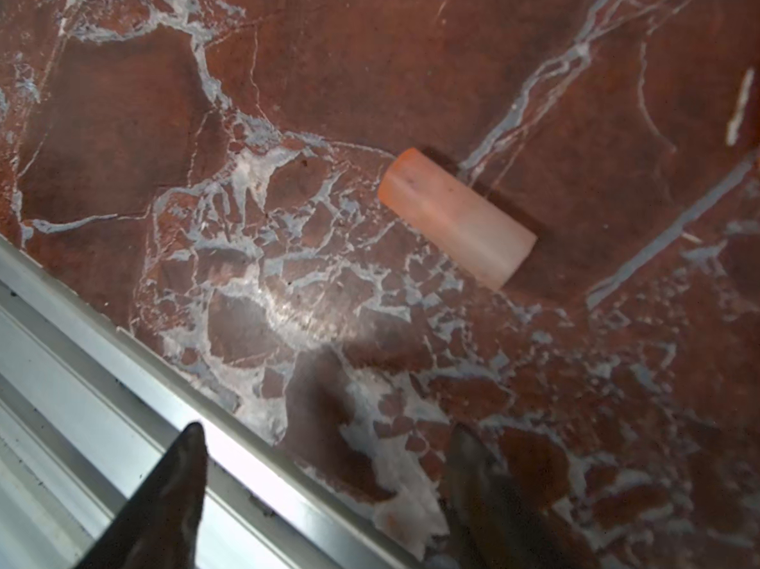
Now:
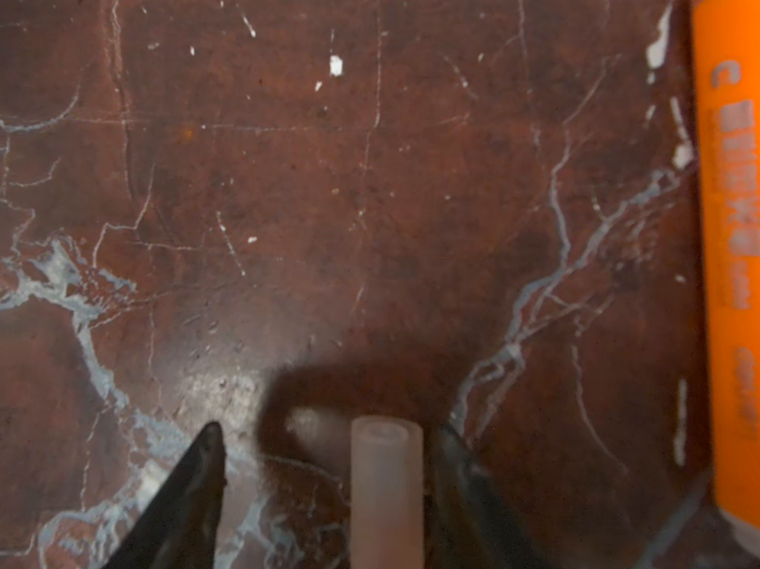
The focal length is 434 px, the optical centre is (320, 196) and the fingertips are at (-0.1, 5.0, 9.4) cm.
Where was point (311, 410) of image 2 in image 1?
[384, 106]
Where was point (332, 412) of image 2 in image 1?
[402, 108]
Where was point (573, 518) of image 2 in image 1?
[613, 190]
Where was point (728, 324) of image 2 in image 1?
out of view
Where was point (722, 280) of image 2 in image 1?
out of view
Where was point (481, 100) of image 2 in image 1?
out of view
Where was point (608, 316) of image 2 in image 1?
[684, 15]
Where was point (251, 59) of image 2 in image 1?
out of view
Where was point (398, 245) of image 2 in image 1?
out of view
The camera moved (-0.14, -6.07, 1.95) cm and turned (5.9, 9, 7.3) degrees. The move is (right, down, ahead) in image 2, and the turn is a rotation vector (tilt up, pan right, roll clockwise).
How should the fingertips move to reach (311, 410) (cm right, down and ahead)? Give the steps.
Match in image 1: (384, 106)
Lens distortion: small
With the camera's turn undone = (384, 106) rotated by (-5.9, -9, -7.3) degrees = (306, 149)
Parallax in y = 149 - 410 = -261 px
Pixels from centre = 149 - 196 = -47 px
Depth = (focal length · move down - pixels from centre · move ahead) / parallax = (434 · (-6.07) - (-47) · 1.95) / (-261) = (-2634.38 - (-91.65)) / (-261) = -2542.73 / (-261) = 9.7 cm
Right of the camera ≈ -0.2 cm
Down from the camera ≈ 4.5 cm
From the fingertips = (right, down, depth) - fingertips = (-0.2, 4.5, 9.7) - (-0.1, 5.0, 9.4) = (-0.1, -0.5, 0.3) cm
Between the fingers? maybe
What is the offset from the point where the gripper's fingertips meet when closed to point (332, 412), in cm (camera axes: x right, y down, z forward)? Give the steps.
Match in image 1: (402, 108)
Lens distortion: small
With the camera's turn undone = (402, 108) rotated by (-5.9, -9, -7.3) degrees = (324, 150)
Parallax in y = 150 - 412 = -262 px
Pixels from centre = 150 - 196 = -46 px
Depth = (focal length · move down - pixels from centre · move ahead) / parallax = (434 · (-6.07) - (-46) · 1.95) / (-262) = (-2634.38 - (-89.7)) / (-262) = -2544.68 / (-262) = 9.7 cm
Right of the camera ≈ 0.3 cm
Down from the camera ≈ 4.5 cm
From the fingertips = (right, down, depth) - fingertips = (0.3, 4.5, 9.7) - (-0.1, 5.0, 9.4) = (0.4, -0.5, 0.3) cm
Between the fingers? yes
